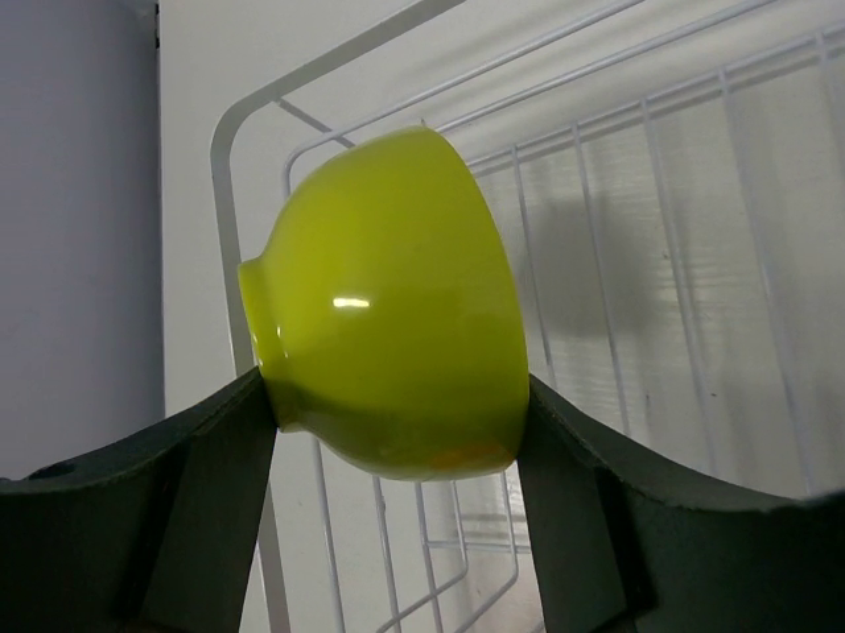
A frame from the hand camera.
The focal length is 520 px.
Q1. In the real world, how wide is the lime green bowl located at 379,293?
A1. The real-world width of the lime green bowl located at 379,293 is close to 61 millimetres.

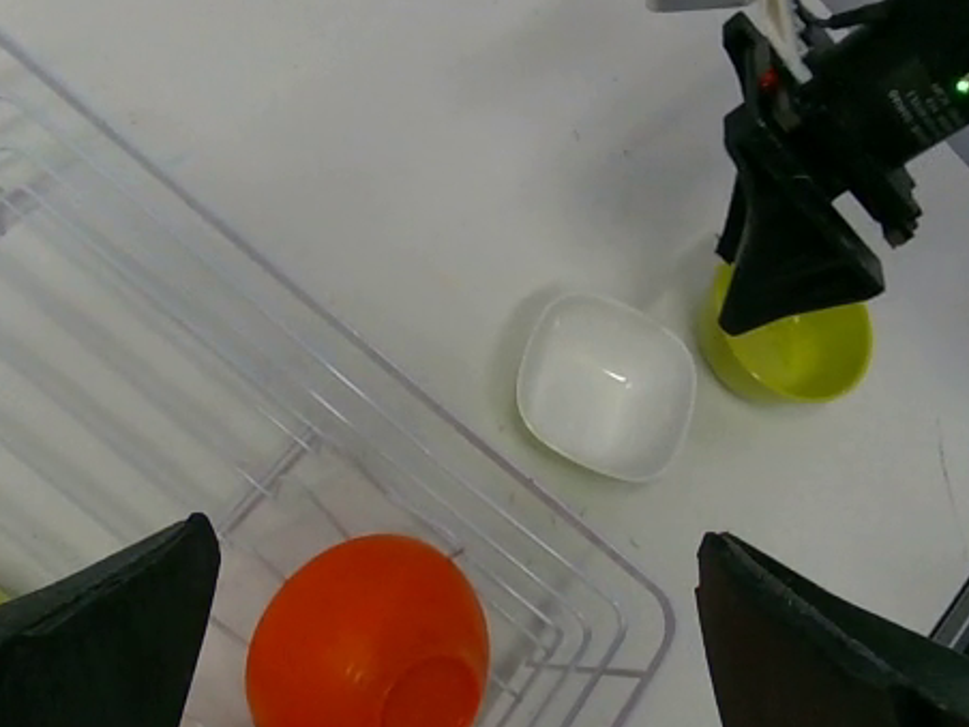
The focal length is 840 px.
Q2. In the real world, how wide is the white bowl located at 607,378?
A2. The real-world width of the white bowl located at 607,378 is close to 107 millimetres.

